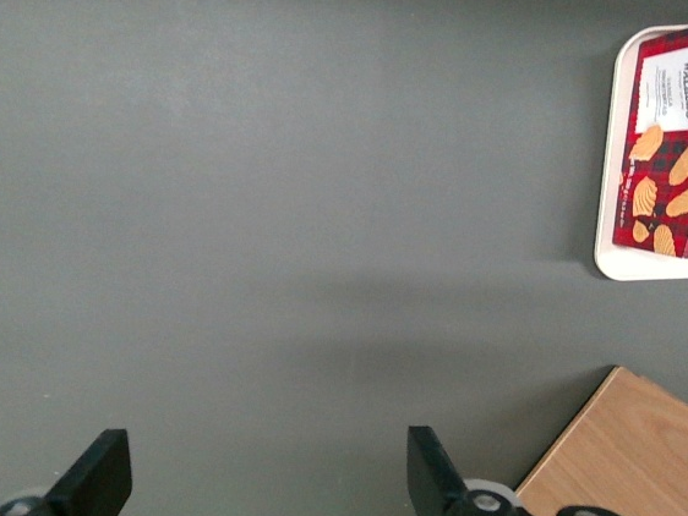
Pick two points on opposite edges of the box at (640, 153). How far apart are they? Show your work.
Real span ~ 26.5 cm
Edges: (640, 32), (640, 279)
Span in the image = 279 - 32 = 247 px
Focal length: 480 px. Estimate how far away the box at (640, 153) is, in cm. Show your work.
Distance from the camera = focal length * real span / span in the image = 480 * 26.5 / 247 = 51.5 cm
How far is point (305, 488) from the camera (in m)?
0.629
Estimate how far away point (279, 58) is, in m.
0.497
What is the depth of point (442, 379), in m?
0.587
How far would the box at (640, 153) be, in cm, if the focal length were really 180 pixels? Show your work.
Distance from the camera = focal length * real span / span in the image = 180 * 26.5 / 247 = 19.3 cm
